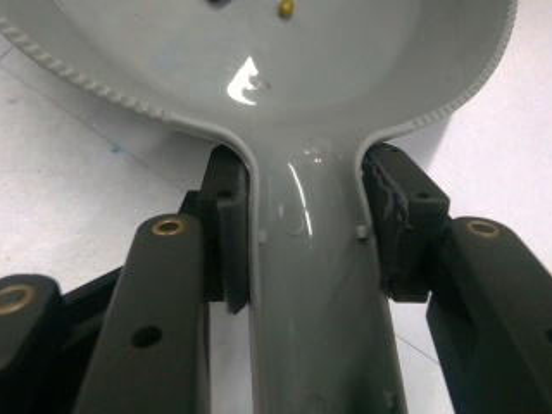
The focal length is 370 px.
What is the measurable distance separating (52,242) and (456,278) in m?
0.100

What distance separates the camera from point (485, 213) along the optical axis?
0.137 metres

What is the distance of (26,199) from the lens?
102mm

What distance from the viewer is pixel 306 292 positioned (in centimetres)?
8.1

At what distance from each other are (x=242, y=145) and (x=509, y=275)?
61mm

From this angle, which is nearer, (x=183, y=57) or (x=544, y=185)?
(x=183, y=57)

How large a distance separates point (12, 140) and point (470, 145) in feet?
0.504

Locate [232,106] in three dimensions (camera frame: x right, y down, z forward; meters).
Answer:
(-0.013, -0.031, 0.113)

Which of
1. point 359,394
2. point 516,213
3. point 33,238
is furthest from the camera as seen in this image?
point 516,213

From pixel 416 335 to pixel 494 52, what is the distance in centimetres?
8.9

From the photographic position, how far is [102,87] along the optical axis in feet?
0.268

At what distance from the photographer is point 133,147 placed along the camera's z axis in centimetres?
11.2

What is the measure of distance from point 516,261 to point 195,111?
0.083 metres

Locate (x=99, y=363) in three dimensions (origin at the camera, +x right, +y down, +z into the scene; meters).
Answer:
(-0.023, 0.020, 0.047)

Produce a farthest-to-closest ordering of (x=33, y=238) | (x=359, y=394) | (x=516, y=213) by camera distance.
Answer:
1. (x=516, y=213)
2. (x=33, y=238)
3. (x=359, y=394)

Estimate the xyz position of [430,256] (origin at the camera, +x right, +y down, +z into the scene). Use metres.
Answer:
(0.032, 0.010, 0.078)

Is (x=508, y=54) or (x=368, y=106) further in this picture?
(x=508, y=54)

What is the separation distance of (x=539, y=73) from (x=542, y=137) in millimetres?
30

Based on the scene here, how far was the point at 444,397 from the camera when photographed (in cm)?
11.7

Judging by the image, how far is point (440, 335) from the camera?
0.245 feet

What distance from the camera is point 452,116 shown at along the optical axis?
0.143m

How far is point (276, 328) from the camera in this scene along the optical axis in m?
0.078

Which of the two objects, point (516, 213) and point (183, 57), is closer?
point (183, 57)
